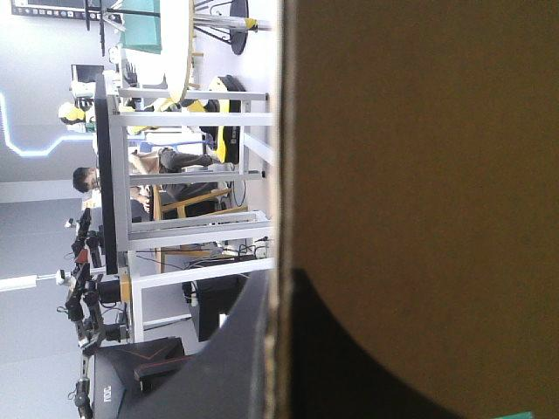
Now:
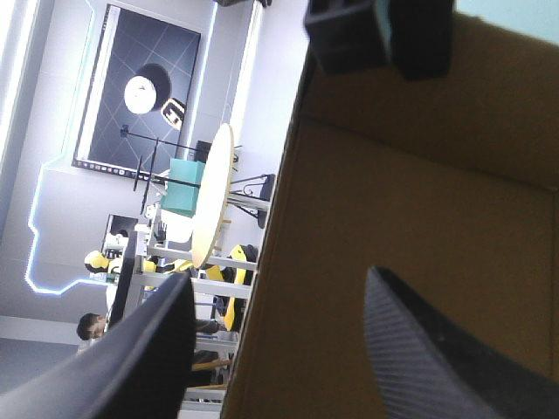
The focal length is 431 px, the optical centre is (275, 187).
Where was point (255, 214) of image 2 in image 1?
[228, 39]
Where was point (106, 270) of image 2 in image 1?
[83, 120]
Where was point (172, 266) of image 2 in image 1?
[152, 108]
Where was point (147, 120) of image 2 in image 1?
out of view
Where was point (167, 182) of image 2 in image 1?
[122, 14]
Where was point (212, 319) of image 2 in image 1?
[205, 154]
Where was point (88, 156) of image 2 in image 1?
[28, 1]
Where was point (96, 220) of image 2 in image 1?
[58, 71]
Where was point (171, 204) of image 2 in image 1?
[134, 41]
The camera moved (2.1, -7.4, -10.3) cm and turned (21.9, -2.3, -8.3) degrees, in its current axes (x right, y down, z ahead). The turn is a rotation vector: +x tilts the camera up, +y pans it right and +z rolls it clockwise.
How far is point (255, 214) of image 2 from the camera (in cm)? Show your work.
Same point in image 1: (228, 39)
Lens distortion: small
With the camera's turn undone = (228, 39) rotated by (-21.9, 2.3, 8.3) degrees = (257, 205)
Disparity in y = 205 - 214 = -9 px, too small to triangulate
Estimated depth ~ 392.5 cm
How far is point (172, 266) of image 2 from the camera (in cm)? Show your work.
Same point in image 1: (152, 108)
Lens distortion: small
With the camera's turn undone = (152, 108) rotated by (-21.9, 2.3, 8.3) degrees = (172, 259)
Disparity in y = 259 - 266 = -7 px, too small to triangulate
Estimated depth ~ 365.1 cm
